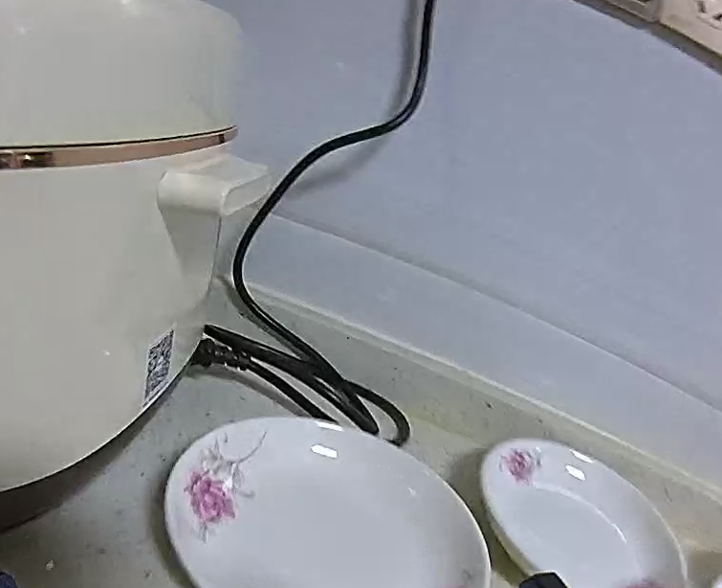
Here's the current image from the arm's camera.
Looking at this photo, what's the depth of the point at (196, 41)?
1. 20.2 cm 2. 11.4 cm

1. 20.2 cm

Depth reading at the point at (526, 451)?
1. 36.5 cm 2. 57.5 cm

1. 36.5 cm

Along the viewing direction, how far away is the point at (447, 463)?
1. 78.9 cm 2. 36.1 cm

2. 36.1 cm

